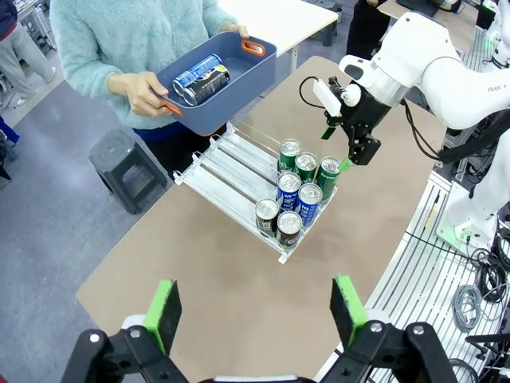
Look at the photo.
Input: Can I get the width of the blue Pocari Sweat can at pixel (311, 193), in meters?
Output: Close to 0.044 meters.
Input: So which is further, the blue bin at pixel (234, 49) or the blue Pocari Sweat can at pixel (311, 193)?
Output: Looks like the blue bin.
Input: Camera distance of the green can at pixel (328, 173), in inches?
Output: The depth is 24.5 inches.
